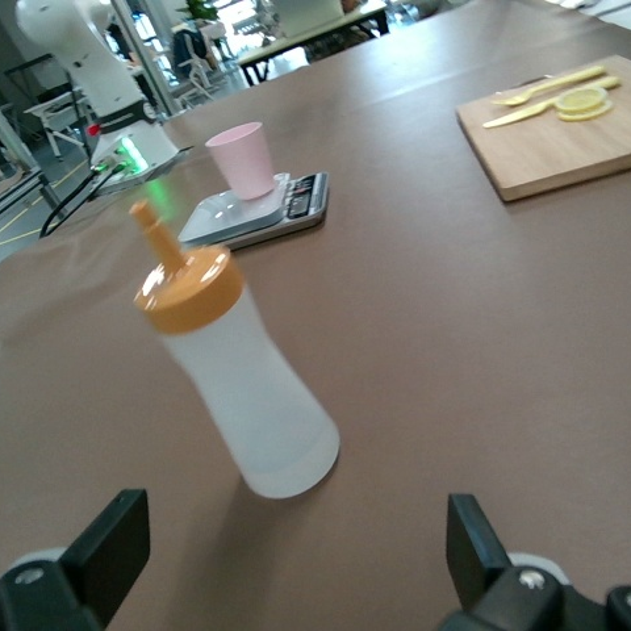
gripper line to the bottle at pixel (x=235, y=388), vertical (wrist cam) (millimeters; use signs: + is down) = -8
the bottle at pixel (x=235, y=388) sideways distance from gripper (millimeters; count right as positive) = -42
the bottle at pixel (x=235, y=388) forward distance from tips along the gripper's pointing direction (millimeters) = 115
